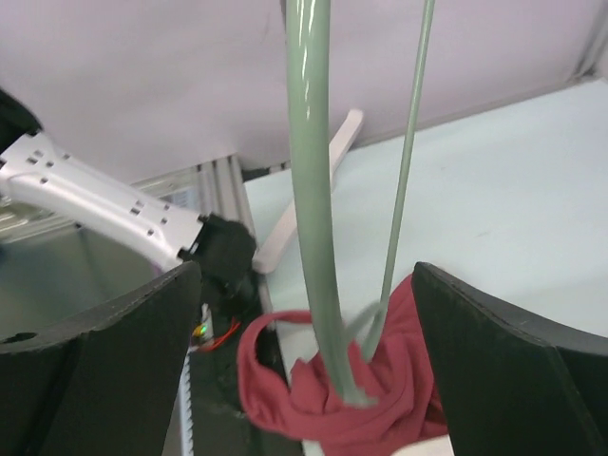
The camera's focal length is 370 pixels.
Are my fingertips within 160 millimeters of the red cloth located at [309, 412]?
No.
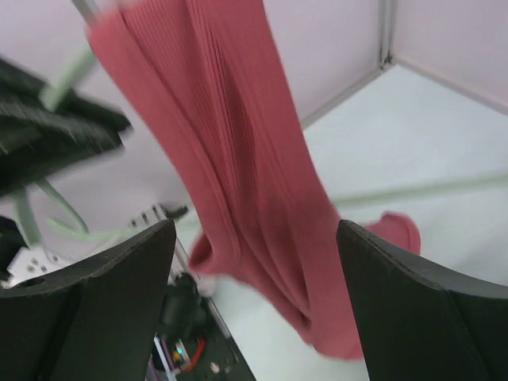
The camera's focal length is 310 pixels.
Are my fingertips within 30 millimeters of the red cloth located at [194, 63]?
No.
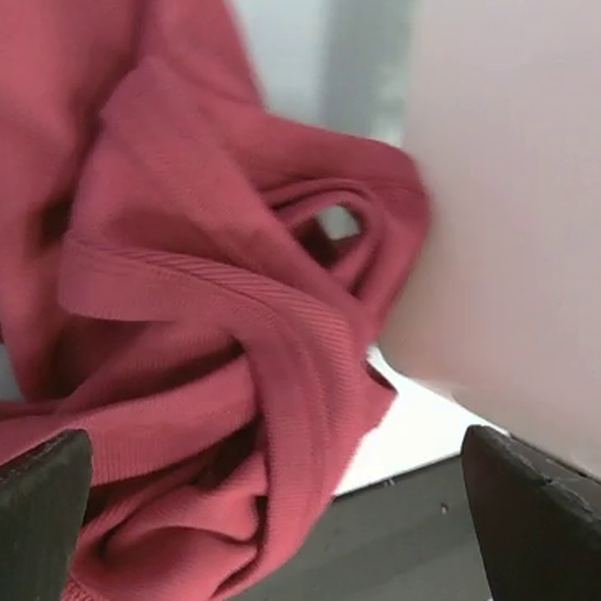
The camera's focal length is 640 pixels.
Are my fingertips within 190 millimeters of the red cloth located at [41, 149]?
Yes.
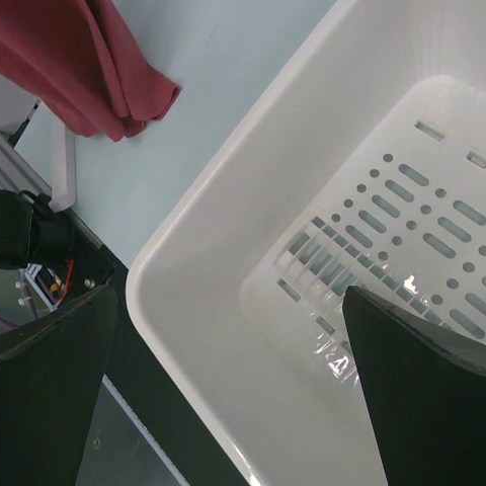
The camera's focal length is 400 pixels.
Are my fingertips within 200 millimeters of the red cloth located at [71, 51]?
No.
